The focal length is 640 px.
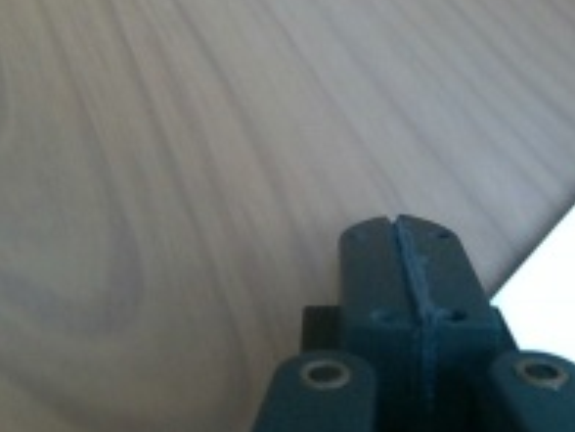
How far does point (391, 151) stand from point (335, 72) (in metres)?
0.018

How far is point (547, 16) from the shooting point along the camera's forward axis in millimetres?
114

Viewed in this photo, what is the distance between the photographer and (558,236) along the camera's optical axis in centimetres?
10.8

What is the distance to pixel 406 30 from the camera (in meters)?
0.117

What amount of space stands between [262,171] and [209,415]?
0.146 feet

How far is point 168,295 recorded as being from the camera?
0.117 metres

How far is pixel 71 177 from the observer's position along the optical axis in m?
0.122

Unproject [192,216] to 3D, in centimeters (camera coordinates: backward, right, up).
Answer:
(-11.8, -1.7, 0.0)

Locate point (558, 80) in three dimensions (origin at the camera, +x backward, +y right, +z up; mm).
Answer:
(-112, 49, 24)

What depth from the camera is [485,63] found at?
0.376 ft

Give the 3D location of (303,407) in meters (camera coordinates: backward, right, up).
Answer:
(-0.064, 0.002, -0.019)

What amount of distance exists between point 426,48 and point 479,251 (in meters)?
0.038

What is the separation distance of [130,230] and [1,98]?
0.037 m

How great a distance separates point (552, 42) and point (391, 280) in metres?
0.062

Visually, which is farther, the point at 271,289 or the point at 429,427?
the point at 271,289

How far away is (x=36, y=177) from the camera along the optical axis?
4.86 inches

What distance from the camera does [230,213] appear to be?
118 mm

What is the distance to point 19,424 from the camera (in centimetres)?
11.8

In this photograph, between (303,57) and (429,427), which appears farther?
(303,57)

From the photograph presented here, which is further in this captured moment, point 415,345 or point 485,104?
point 485,104

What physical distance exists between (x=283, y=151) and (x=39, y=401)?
0.063m
